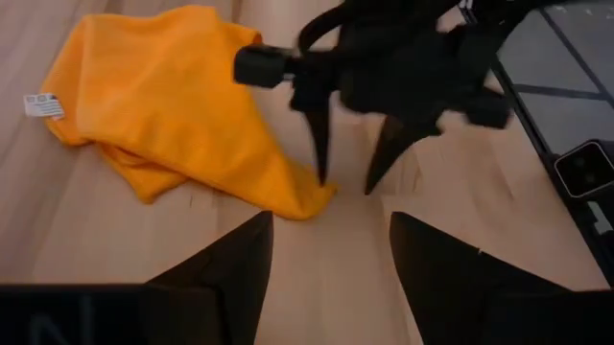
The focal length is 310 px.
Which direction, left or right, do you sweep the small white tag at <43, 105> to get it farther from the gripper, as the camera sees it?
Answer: Left.
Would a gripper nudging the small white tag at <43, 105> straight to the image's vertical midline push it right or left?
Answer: Right.
